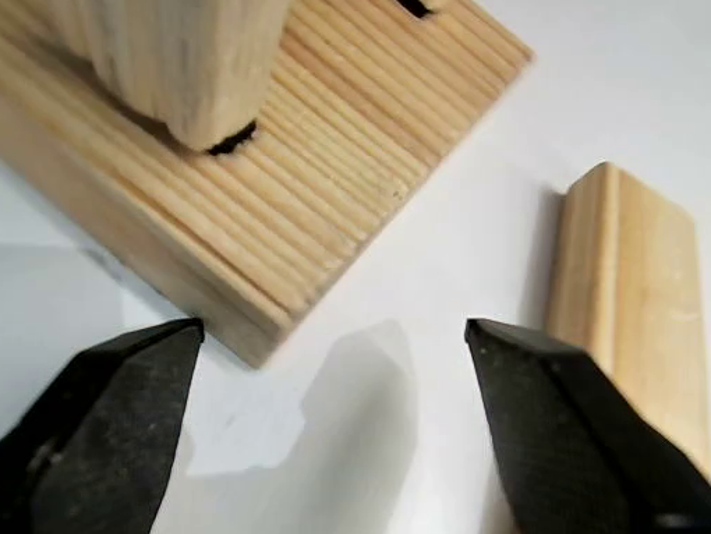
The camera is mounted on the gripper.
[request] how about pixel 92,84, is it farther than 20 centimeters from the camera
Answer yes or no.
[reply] no
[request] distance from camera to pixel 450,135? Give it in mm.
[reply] I'd say 119 millimeters.
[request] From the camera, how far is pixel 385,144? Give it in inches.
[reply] I'd say 4.3 inches.
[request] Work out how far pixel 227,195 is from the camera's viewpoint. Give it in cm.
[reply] Depth: 8.7 centimeters.
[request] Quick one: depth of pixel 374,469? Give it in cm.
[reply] Somewhere near 9.3 centimeters.
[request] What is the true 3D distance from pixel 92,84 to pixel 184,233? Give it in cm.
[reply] That's roughly 3.7 centimeters.
